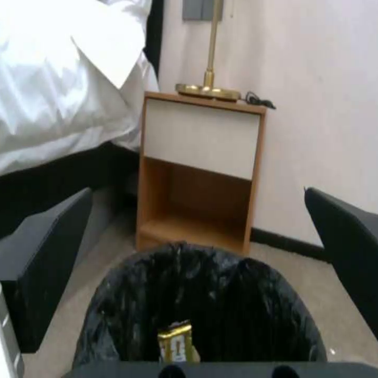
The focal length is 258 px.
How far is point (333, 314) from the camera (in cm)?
78.7
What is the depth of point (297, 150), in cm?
102.0
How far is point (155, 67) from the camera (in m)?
1.135
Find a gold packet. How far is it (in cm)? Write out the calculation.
Location: (176, 341)
Endpoints: (158, 344), (191, 341)
Size in pixels = sqrt((191 - 158)^2 + (344 - 341)^2) = 33 px
Real size ≈ 4.8 cm
Distance from the camera = focal length * real size / size in pixels = 258 * 4.8 / 33 = 37.5 cm
